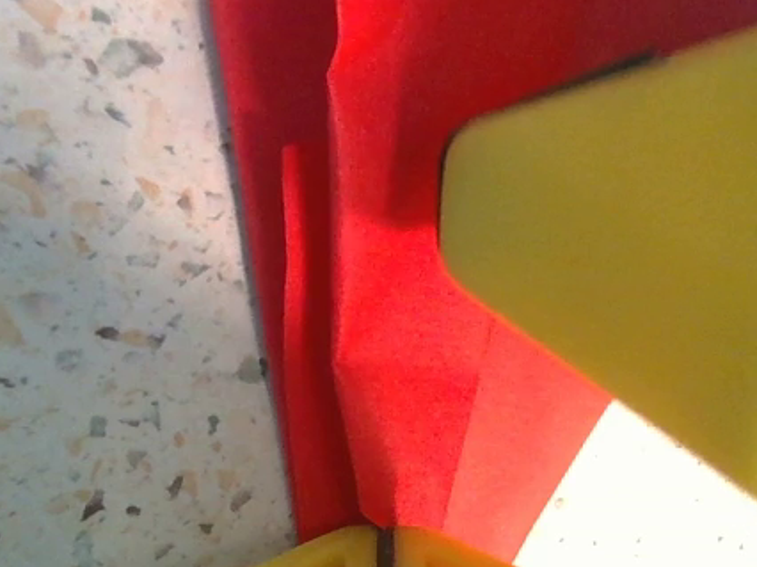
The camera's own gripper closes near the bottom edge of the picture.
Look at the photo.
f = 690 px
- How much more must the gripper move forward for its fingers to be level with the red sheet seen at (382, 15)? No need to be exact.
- Approx. 0.02 metres
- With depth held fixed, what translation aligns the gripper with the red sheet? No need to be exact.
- Left: 0.00 metres, up: 0.07 metres
